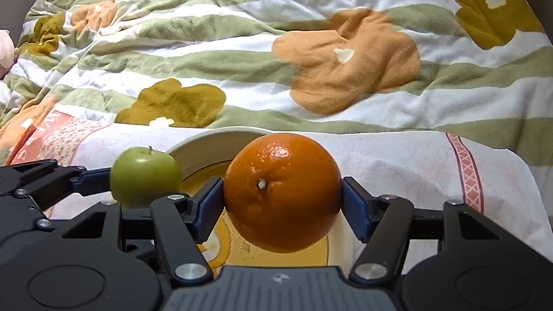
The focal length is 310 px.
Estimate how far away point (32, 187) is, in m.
0.14
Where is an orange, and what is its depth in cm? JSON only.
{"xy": [283, 183], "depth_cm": 11.9}
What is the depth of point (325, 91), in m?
0.52
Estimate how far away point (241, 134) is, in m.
0.26
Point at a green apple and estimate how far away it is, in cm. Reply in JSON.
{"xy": [144, 173], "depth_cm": 16.9}
